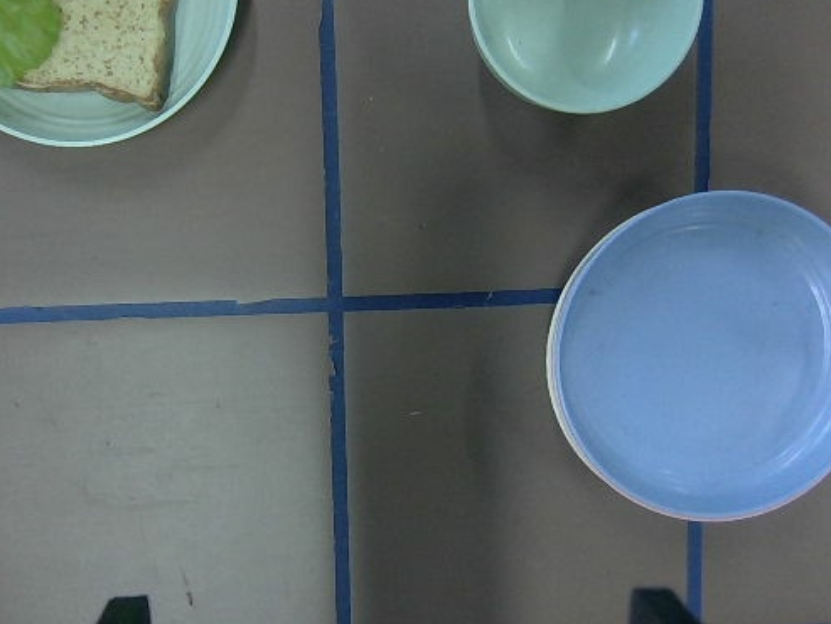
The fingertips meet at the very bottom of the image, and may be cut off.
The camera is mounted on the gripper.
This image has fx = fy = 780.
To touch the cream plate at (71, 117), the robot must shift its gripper 171 mm left, 151 mm up and 340 mm forward.
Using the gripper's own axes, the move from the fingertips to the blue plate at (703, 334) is 231 mm right, 15 mm up and 353 mm forward.
